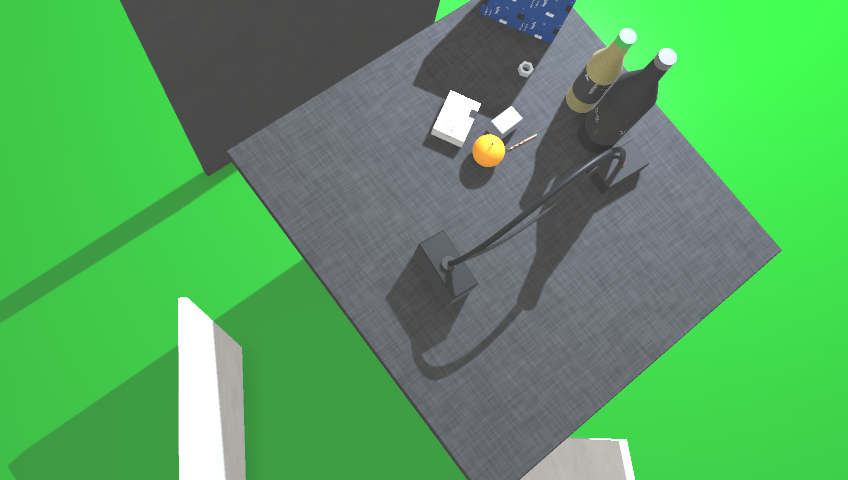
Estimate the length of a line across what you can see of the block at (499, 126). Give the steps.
Physical size ≈ 6.5 cm
Endpoints: (490, 134), (518, 113)
Size in pixels = √((518 − 490)² + (134 − 113)²) = 35 px
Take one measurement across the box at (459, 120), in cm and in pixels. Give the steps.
Physical size ≈ 6.0 cm
Endpoints: (441, 112), (470, 125)
Size in pixels = √((470 − 441)² + (125 − 112)²) = 32 px
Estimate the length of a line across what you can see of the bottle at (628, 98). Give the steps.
Physical size ≈ 7.3 cm
Endpoints: (613, 84), (644, 114)
Size in pixels = √((644 − 613)² + (114 − 84)²) = 43 px
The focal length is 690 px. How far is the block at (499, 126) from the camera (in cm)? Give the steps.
Depth = focal length × physical size ÷ size in pixels = 690 × 6.5 ÷ 35 = 128.1 cm
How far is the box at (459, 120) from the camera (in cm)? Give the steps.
Depth = focal length × physical size ÷ size in pixels = 690 × 6.0 ÷ 32 = 129.4 cm
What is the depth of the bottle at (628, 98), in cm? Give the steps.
Depth = focal length × physical size ÷ size in pixels = 690 × 7.3 ÷ 43 = 117.1 cm
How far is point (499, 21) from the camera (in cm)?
139.2
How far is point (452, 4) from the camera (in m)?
2.11
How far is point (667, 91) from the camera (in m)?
2.13
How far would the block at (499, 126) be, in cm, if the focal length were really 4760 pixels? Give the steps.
Depth = focal length × physical size ÷ size in pixels = 4760 × 6.5 ÷ 35 = 884.0 cm
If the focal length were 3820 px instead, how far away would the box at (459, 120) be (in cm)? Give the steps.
Depth = focal length × physical size ÷ size in pixels = 3820 × 6.0 ÷ 32 = 716.2 cm
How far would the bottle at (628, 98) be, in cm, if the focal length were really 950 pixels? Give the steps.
Depth = focal length × physical size ÷ size in pixels = 950 × 7.3 ÷ 43 = 161.3 cm
